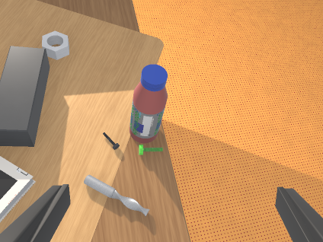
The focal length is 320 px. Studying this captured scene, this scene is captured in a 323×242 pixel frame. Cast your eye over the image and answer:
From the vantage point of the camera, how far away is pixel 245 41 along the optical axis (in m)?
1.77

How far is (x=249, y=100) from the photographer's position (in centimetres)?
156.0

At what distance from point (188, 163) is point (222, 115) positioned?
29.9cm

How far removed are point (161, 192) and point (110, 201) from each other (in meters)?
0.07

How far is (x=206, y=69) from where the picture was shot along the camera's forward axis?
1.62m

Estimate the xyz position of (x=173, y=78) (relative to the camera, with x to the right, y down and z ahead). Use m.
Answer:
(0.062, -0.206, 1.562)

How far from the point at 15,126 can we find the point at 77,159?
88mm

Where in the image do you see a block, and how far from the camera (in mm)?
[19, 98], 429 mm

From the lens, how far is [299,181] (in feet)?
4.49

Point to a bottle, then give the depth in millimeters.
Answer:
(149, 104), 387 millimeters

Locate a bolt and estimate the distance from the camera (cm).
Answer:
[149,149], 45.6 cm

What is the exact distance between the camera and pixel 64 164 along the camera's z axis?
17.27 inches

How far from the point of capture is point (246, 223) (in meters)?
1.25

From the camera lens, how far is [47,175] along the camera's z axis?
429mm

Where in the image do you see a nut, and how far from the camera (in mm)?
[54, 40], 534 mm

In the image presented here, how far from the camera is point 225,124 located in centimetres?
146.7

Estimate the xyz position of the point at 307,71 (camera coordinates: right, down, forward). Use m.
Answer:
(0.804, -0.270, 1.719)
